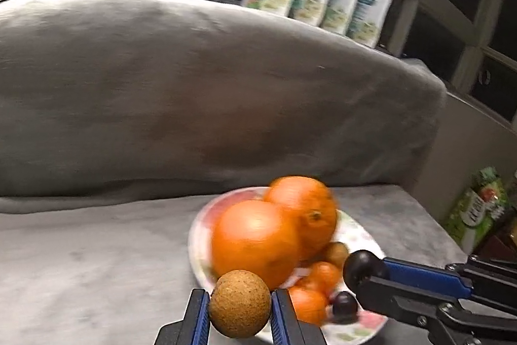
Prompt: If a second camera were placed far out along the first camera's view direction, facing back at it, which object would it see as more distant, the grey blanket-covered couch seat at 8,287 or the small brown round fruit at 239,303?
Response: The small brown round fruit

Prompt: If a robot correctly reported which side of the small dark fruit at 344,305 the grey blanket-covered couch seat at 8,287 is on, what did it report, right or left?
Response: Left

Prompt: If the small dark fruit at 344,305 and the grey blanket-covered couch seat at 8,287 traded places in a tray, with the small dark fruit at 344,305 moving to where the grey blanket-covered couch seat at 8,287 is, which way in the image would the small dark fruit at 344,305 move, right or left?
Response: Left

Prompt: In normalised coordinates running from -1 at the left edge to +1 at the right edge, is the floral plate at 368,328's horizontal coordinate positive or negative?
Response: Positive

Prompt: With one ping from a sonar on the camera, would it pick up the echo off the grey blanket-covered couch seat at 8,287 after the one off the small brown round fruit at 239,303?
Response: Yes

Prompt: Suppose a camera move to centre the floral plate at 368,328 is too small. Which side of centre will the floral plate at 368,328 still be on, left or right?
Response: Right

